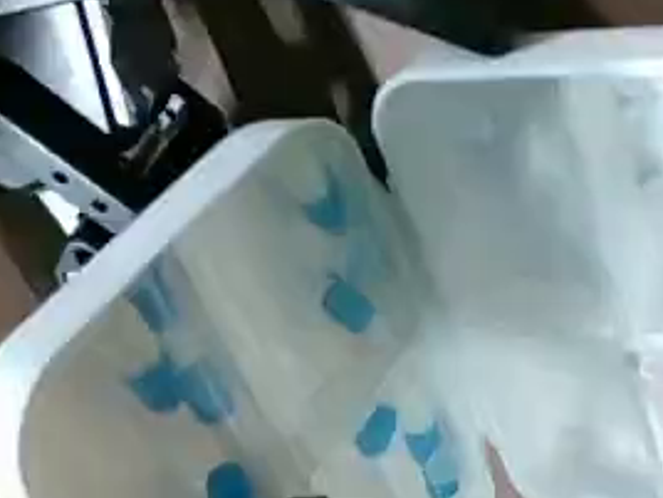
Between point (350, 427) and point (110, 476), the one that comes first in depth is point (110, 476).
The distance from point (273, 102) to point (21, 417) is 102 mm.
The camera sees point (538, 286) at a depth of 169 mm.
Along the camera's viewing axis, point (273, 102) is 216 mm out.
Of point (21, 417) and point (288, 442), the camera is farther from point (288, 442).
In the real scene, point (288, 442) and point (350, 427) are separated by 14 mm, point to point.
